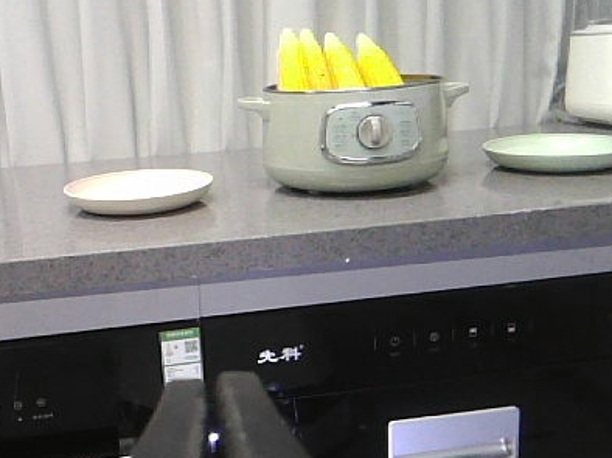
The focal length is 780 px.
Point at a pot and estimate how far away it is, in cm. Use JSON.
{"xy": [344, 138], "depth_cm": 92.3}
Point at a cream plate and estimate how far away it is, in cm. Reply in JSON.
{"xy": [513, 154], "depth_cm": 103.3}
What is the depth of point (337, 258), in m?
0.837
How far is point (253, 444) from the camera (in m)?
0.095
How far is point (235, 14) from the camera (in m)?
1.367
